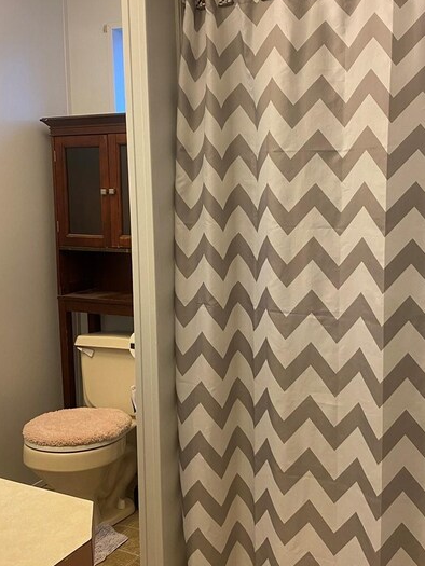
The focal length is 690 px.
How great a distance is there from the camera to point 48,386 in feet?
10.4

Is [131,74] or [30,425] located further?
[30,425]

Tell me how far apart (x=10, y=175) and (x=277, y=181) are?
1416 mm

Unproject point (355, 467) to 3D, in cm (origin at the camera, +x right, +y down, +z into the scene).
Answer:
(40, 52, 194)

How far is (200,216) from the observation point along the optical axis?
6.91ft

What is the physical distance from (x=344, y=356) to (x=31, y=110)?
1.85 metres

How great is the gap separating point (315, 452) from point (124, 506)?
1.25m

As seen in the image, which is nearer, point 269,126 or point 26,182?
point 269,126

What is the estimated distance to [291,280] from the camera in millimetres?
1978

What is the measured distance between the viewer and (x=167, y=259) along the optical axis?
84.1 inches

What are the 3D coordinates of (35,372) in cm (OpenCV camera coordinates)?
(-79, 40, 309)

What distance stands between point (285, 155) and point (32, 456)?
1.52 m

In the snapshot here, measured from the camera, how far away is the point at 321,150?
1895 mm

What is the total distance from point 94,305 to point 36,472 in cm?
71

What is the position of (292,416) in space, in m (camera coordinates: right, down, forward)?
(0.24, 0.39, 2.02)

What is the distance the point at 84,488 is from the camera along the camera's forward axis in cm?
269

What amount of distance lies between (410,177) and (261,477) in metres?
1.01

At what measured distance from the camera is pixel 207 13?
202 centimetres

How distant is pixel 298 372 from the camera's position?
78.9 inches

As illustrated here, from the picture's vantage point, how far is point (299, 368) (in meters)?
2.00
